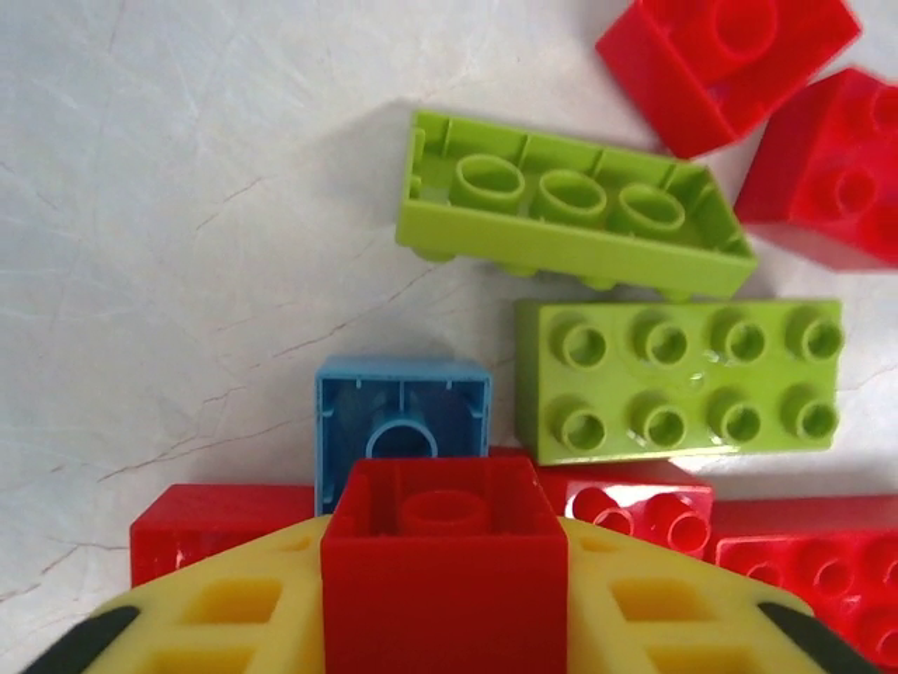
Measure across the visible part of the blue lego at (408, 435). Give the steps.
True size ≈ 3.1 cm
Edges: (315, 435), (488, 435)
Size in pixels = 488 − 315 = 173 px
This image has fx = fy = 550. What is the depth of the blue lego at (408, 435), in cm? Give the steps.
Depth = focal length × true size / size in pixels = 550 × 3.1 / 173 = 9.9 cm
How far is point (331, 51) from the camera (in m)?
0.112
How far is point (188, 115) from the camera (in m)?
0.111
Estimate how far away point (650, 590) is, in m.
0.070
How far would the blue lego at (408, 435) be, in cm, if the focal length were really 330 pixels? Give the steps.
Depth = focal length × true size / size in pixels = 330 × 3.1 / 173 = 5.9 cm
